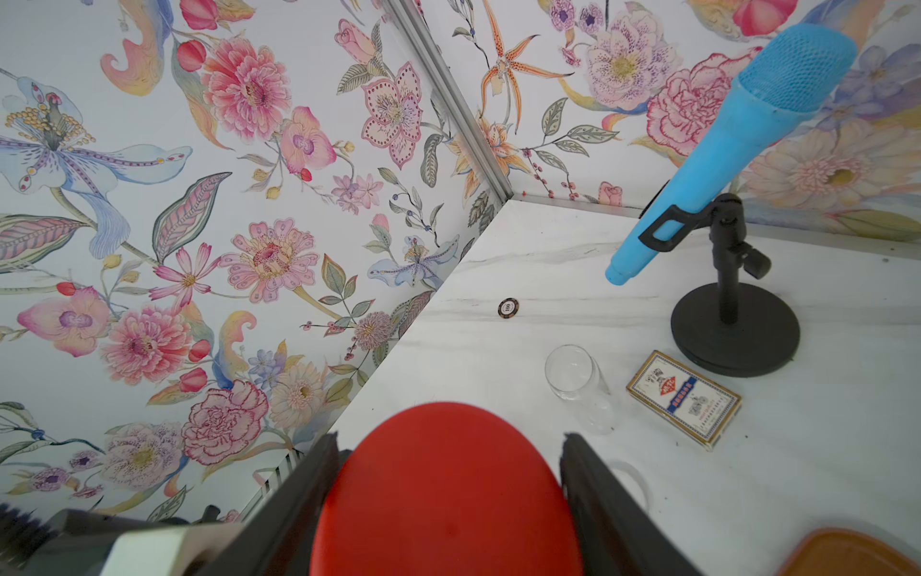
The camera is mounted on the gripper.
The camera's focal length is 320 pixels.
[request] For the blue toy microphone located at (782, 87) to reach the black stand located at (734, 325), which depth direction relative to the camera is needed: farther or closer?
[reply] farther
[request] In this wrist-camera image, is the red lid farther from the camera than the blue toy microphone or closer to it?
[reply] closer
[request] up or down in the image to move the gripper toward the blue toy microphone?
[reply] up
